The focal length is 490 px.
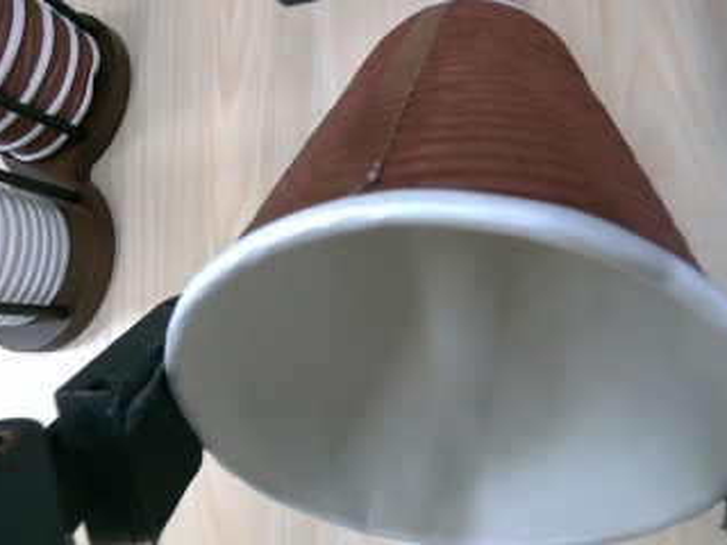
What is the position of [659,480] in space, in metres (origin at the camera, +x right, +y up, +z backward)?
(0.045, -0.032, -0.072)

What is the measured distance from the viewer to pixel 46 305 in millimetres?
276

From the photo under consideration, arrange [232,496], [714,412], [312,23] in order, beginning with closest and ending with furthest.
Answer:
[714,412], [232,496], [312,23]

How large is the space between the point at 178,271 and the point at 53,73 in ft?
0.405

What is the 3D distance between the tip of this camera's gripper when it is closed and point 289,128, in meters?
0.161

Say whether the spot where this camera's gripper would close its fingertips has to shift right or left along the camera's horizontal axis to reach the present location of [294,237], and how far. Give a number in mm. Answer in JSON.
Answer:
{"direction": "left", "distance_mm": 23}

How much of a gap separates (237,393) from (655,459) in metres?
0.066

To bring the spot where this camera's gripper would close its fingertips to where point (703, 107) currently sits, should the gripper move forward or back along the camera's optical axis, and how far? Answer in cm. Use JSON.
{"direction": "forward", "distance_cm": 5.4}

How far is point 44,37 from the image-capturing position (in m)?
0.262

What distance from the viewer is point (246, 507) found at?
0.221 metres

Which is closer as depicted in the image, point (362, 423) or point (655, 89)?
point (362, 423)

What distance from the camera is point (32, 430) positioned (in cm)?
5.7

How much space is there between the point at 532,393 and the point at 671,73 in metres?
0.150

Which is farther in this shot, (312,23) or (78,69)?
(78,69)

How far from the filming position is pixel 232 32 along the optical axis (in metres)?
0.271

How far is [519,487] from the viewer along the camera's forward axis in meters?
0.090

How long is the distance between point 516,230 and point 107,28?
33.6 centimetres

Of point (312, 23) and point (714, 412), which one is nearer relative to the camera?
point (714, 412)

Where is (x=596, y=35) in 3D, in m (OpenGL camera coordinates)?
(0.091, 0.093, -0.187)

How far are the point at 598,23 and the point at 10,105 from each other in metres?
0.277

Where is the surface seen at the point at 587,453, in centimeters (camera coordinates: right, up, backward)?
(3.9, -3.1, -8.3)

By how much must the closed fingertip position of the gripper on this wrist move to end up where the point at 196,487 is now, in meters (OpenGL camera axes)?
(-0.094, -0.093, -0.122)

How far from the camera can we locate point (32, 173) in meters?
0.304

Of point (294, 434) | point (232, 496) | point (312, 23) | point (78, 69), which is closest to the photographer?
point (294, 434)

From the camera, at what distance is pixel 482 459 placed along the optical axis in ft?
0.310

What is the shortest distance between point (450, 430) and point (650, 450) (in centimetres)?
3.7

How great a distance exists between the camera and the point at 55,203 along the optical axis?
287 mm
